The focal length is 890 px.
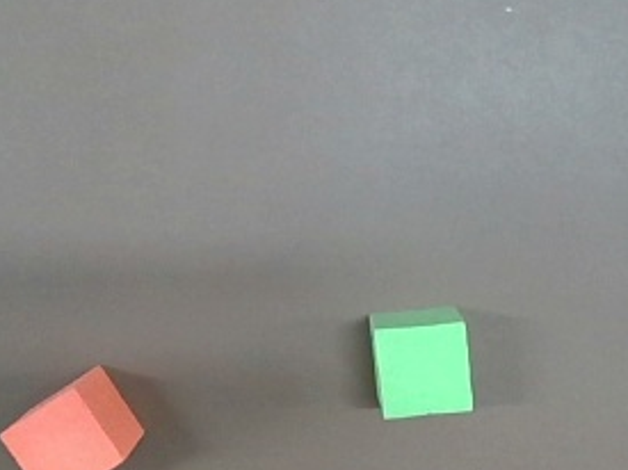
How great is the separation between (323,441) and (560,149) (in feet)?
0.870

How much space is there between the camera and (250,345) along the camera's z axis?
24.71 inches

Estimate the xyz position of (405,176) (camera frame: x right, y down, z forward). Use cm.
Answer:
(6.4, -4.0, 60.9)

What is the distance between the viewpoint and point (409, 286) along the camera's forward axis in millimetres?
617

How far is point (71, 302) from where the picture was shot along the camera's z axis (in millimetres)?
632

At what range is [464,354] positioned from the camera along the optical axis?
0.559m

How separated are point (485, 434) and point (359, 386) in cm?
9.6

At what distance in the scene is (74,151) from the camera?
2.035 feet

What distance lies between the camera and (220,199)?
0.618m

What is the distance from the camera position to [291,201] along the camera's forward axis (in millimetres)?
615

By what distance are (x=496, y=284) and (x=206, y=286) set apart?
0.203m

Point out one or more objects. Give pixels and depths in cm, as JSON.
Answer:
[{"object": "loose orange-red cube", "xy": [71, 434], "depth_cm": 58.6}, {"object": "green cube", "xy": [421, 366], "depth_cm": 56.2}]

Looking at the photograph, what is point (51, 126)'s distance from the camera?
0.619 meters

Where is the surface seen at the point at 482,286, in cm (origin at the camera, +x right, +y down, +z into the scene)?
(11.9, 3.6, 61.4)

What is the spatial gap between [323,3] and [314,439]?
12.00 inches
